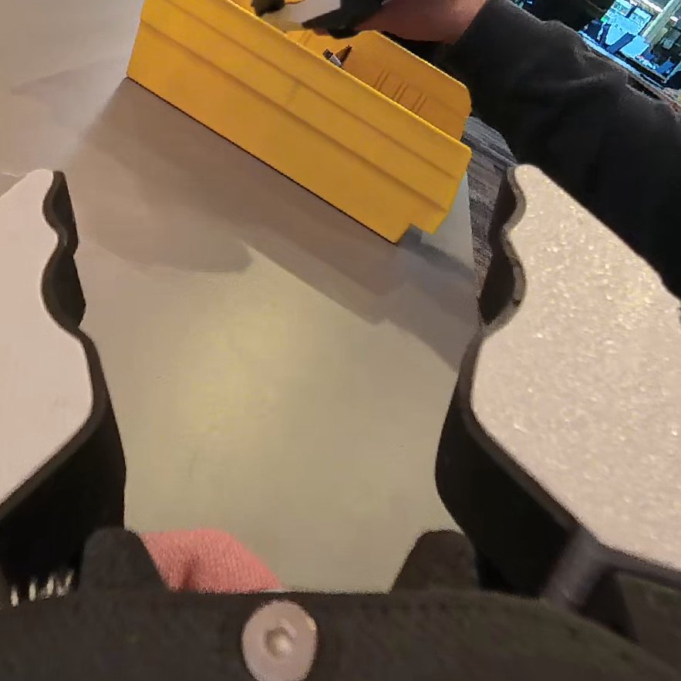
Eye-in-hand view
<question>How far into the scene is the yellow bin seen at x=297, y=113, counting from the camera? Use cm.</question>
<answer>45.1 cm</answer>
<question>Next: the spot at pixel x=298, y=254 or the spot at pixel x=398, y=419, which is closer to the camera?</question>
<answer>The spot at pixel x=398, y=419</answer>
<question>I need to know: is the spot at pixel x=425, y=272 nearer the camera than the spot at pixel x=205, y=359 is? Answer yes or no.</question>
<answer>No</answer>
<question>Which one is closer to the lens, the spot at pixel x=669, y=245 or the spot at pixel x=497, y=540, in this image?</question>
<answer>The spot at pixel x=497, y=540</answer>
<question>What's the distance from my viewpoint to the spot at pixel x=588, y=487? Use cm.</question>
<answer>7.1 cm</answer>
